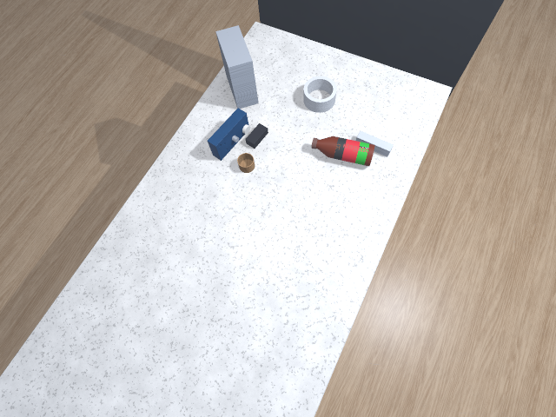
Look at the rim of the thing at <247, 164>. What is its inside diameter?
About 4.3 centimetres
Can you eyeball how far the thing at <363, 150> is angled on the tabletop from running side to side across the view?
About 16°
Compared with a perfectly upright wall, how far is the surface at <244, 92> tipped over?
About 0°
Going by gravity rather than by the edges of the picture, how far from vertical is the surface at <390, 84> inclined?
About 90°
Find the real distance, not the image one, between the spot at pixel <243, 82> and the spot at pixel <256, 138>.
About 15.9 centimetres
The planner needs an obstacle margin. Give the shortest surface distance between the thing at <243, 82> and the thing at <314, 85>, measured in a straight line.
About 13.9 centimetres
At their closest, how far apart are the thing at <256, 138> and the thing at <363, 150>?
About 13.9 centimetres
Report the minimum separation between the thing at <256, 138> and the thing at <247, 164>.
About 3.7 centimetres
